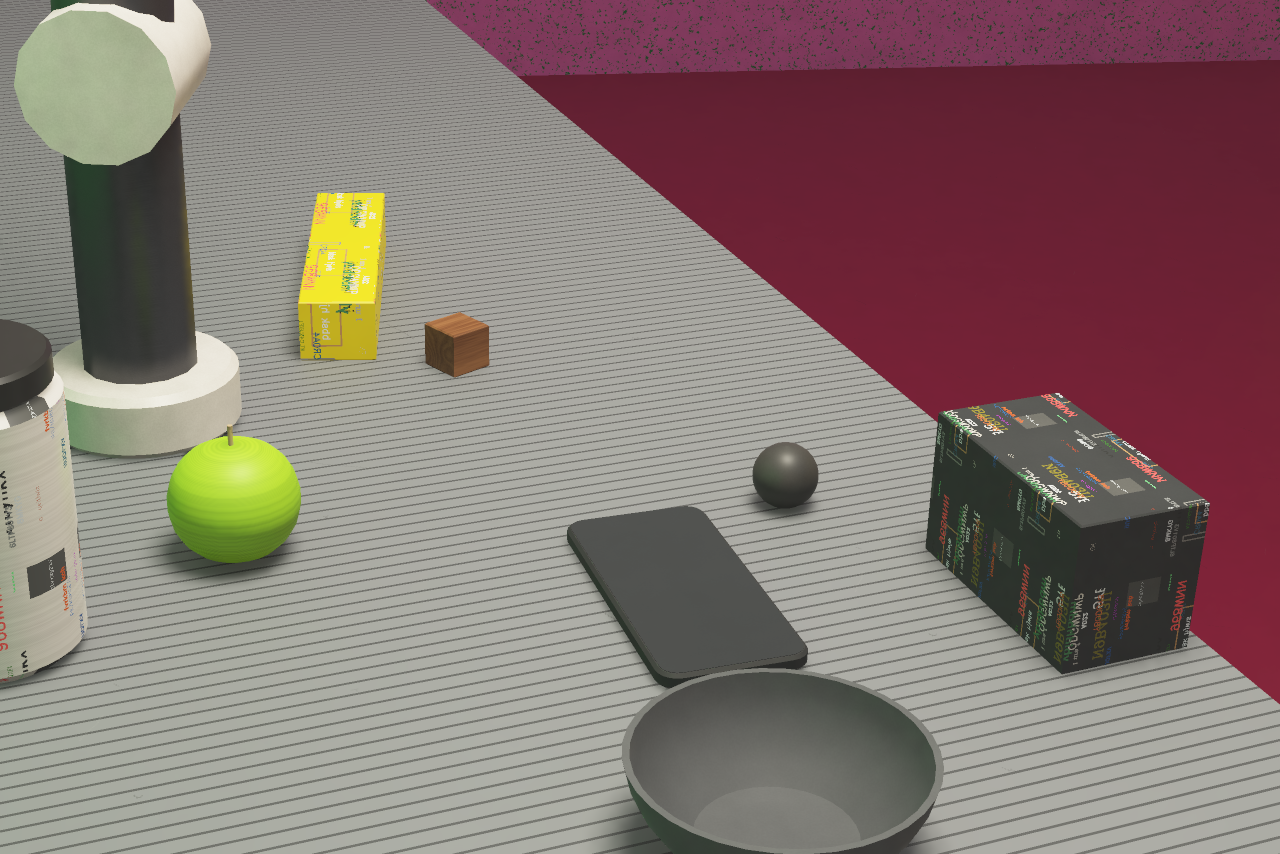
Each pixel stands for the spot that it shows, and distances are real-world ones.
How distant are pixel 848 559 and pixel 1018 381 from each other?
2.207 m

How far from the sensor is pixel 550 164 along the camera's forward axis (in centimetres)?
155.5

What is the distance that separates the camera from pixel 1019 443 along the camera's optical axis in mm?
976

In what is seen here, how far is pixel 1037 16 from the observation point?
4706 millimetres

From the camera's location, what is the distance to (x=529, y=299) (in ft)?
4.323

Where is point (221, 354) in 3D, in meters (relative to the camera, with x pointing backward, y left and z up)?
(-1.143, 0.228, 0.040)

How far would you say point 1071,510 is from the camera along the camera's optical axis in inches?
36.12

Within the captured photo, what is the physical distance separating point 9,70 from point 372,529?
866 millimetres

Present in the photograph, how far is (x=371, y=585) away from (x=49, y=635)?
0.155m

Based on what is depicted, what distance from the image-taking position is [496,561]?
1.017m

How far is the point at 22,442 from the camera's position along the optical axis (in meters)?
0.865

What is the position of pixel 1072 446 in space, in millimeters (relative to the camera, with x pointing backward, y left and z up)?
(-975, -201, -9)

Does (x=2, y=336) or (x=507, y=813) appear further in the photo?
(x=2, y=336)

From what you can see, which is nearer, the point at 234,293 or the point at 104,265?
the point at 104,265

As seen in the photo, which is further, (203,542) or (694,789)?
(203,542)

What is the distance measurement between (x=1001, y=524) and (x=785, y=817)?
0.206 metres

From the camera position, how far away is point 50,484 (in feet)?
2.905
